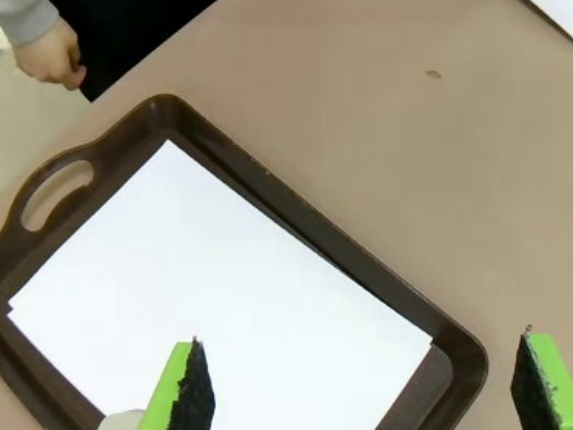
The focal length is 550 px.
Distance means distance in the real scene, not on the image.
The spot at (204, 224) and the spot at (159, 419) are 375 mm apart.
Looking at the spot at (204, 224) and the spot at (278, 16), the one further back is the spot at (278, 16).
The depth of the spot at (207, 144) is 504 mm.
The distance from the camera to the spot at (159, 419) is 113 mm.
